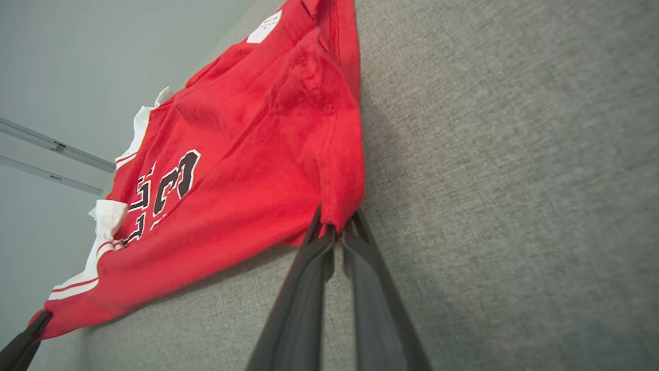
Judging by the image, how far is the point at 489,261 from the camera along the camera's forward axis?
0.253 ft

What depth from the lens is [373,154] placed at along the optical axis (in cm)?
10.9

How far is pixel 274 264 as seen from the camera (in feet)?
0.409

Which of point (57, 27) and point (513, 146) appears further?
point (57, 27)

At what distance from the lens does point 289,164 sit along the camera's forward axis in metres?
0.133

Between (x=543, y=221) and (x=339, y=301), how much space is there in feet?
0.247

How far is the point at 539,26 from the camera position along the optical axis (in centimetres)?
8.5

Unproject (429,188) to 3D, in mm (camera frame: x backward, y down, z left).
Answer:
(-92, 2, -37)

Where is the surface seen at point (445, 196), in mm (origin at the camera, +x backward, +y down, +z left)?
(-88, 4, -41)

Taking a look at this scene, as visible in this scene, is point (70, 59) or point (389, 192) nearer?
point (389, 192)

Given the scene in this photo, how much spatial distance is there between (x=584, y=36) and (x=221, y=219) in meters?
0.171

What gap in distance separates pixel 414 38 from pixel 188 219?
0.533 ft

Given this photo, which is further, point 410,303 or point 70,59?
point 70,59

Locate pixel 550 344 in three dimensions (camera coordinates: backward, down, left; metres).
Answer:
(-0.065, 0.044, -0.061)

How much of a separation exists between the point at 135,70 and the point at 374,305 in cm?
80.5

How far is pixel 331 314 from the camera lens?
0.342 ft

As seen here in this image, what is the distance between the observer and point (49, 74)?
58.2 centimetres

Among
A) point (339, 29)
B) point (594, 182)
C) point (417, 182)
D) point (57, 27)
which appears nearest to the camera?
point (594, 182)

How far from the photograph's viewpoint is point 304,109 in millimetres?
130

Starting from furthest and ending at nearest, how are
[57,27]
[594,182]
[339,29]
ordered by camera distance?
[57,27] > [339,29] > [594,182]

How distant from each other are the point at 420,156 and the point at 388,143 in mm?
15

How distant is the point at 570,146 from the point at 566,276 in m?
0.038

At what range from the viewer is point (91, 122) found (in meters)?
0.737
